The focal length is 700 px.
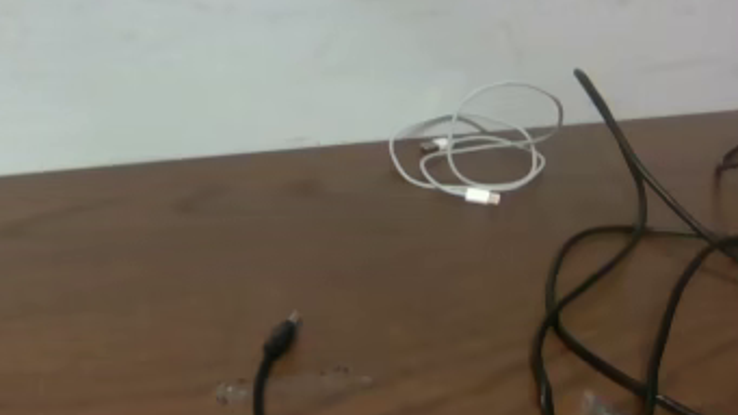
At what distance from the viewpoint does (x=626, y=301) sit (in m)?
0.43

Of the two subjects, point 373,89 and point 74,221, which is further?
point 373,89

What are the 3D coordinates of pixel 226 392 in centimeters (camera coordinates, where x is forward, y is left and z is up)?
(34.7, 7.3, -9.4)

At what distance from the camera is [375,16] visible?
59.7 centimetres

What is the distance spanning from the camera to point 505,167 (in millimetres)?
600

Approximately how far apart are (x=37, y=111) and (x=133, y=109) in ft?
0.26

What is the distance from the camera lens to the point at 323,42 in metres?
0.59

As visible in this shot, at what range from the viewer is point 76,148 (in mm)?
579

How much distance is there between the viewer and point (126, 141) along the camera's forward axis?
0.59 meters

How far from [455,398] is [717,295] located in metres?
0.19

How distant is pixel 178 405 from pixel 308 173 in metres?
0.28

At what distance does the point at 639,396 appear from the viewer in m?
0.36

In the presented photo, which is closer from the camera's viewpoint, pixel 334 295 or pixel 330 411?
pixel 330 411

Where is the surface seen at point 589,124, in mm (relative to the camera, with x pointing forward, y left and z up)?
(685, -194, 73)

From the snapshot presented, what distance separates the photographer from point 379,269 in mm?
457

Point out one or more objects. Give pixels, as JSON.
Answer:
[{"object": "black cables", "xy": [288, 329]}, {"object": "coiled white cable", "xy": [468, 154]}]

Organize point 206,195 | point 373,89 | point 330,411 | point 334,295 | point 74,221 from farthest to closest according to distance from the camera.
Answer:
point 373,89 > point 206,195 > point 74,221 > point 334,295 > point 330,411

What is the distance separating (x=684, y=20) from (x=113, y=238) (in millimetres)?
516
